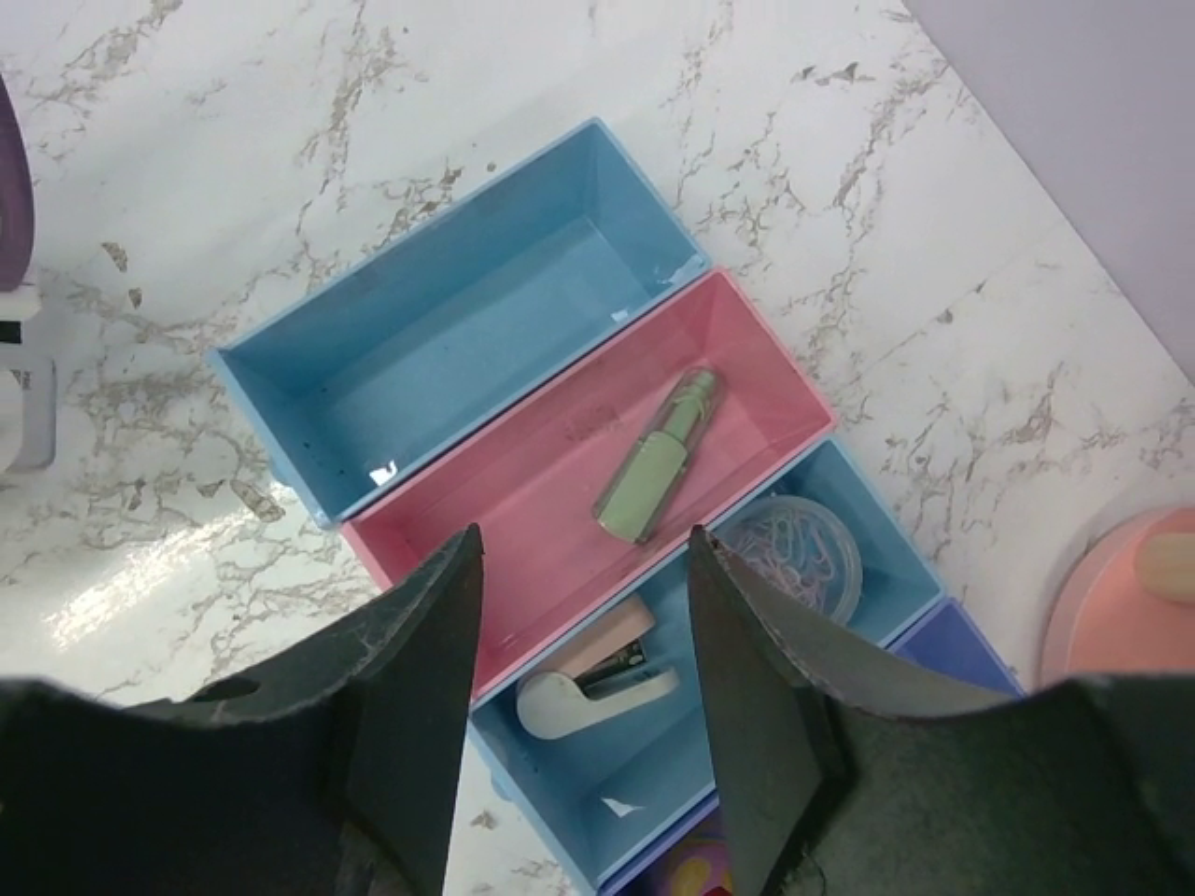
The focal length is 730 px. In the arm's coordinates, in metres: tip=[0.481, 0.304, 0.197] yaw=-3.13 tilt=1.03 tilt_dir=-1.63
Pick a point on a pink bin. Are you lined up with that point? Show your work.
Pink bin: pixel (525, 476)
Going straight down, the gripper lands at: (538, 560)
Error right in the image ≈ -0.007 m
Error up in the image ≈ 0.036 m
Image right, in the arm's axes = (cos(yaw), sin(yaw)) = (cos(-3.13), sin(-3.13)) = (-1.000, -0.012)
Image up, in the arm's axes = (-sin(yaw), cos(yaw)) = (0.012, -1.000)
Move = error right * image right + error up * image up = -0.007 * (-1.000, -0.012) + 0.036 * (0.012, -1.000) = (0.007, -0.036) m
New position = tip + move = (0.481, 0.304) + (0.007, -0.036) = (0.488, 0.268) m
Distance to move = sqrt(0.007^2 + (-0.036)^2) = 0.037 m
Lined up (within 0.02 m)? 0.037 >= 0.02, so no
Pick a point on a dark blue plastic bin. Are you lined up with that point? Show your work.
Dark blue plastic bin: pixel (417, 346)
Going straight down, the gripper lands at: (538, 560)
Error right in the image ≈ -0.055 m
Error up in the image ≈ 0.095 m
Image right, in the arm's axes = (cos(yaw), sin(yaw)) = (cos(-3.13), sin(-3.13)) = (-1.000, -0.012)
Image up, in the arm's axes = (-sin(yaw), cos(yaw)) = (0.012, -1.000)
Move = error right * image right + error up * image up = -0.055 * (-1.000, -0.012) + 0.095 * (0.012, -1.000) = (0.056, -0.094) m
New position = tip + move = (0.481, 0.304) + (0.056, -0.094) = (0.537, 0.210) m
Distance to move = sqrt(0.056^2 + (-0.094)^2) = 0.109 m
Lined up (within 0.02 m)? 0.109 >= 0.02, so no
